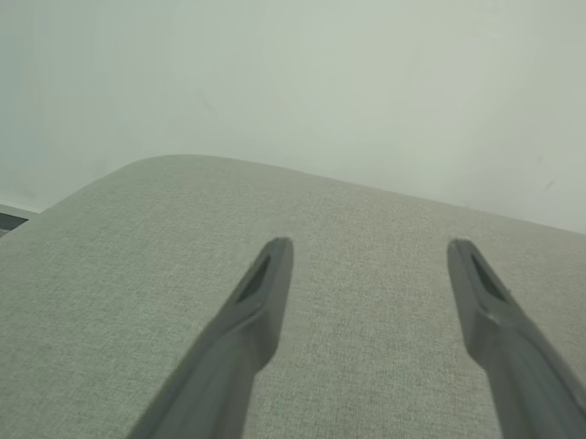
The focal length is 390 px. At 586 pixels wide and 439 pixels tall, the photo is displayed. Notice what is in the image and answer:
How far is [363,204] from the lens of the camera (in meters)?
0.406

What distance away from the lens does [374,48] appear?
541mm

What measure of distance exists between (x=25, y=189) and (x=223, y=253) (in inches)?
27.18

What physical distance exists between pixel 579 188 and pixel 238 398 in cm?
67.4

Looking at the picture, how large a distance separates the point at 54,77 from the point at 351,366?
2.327ft

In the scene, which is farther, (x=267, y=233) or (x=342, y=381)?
(x=267, y=233)

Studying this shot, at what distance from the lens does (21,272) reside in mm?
302

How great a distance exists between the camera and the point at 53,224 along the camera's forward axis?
36.3 cm

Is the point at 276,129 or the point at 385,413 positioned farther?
the point at 276,129

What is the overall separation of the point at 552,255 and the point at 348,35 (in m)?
0.399

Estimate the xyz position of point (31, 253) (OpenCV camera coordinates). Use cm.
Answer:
(-19.6, 2.6, 32.1)

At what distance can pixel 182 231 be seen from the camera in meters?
0.341

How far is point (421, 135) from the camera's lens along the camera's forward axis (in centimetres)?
58.0

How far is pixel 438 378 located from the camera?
0.222 metres

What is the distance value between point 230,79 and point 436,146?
33.9 cm

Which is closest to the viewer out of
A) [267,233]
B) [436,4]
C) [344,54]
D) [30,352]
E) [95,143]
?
[30,352]

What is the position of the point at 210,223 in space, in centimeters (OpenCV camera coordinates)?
(-7.1, 0.4, 35.3)

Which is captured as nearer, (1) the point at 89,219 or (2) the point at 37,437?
(2) the point at 37,437

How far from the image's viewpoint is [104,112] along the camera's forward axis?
0.698 m

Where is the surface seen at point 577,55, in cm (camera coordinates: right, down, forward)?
(39.3, -23.0, 47.4)

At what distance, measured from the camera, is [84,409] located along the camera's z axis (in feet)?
0.688

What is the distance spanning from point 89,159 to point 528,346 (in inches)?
31.76

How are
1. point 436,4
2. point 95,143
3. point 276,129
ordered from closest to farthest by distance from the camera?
point 436,4 < point 276,129 < point 95,143
